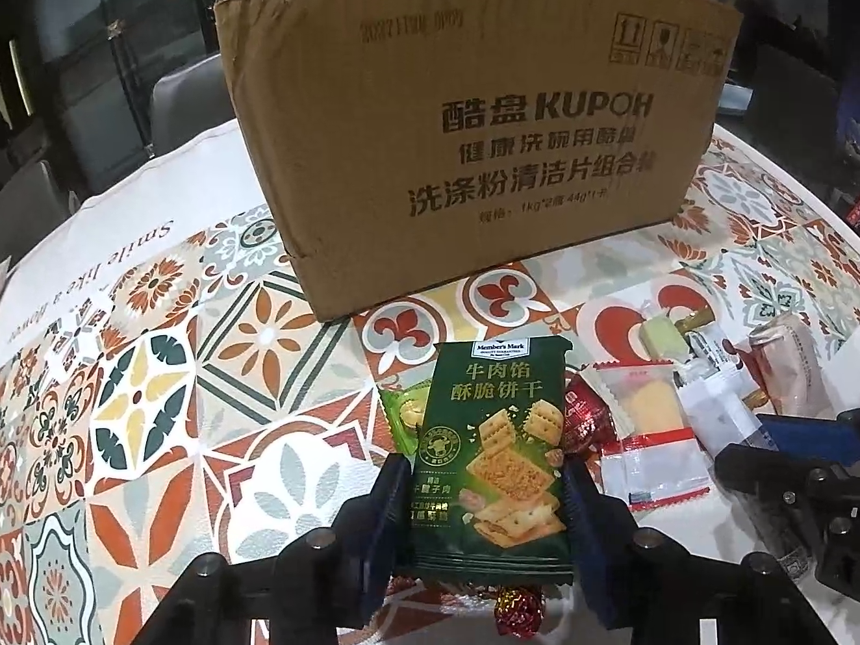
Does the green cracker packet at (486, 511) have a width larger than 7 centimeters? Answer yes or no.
No.
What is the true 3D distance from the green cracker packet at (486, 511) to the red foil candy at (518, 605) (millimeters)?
I get 33 millimeters.
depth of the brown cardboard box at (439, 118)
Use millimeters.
Close to 121 millimeters.
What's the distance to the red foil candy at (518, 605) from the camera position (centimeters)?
I'd say 10.5 centimeters.
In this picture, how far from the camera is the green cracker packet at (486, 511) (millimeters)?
106 millimeters or so.
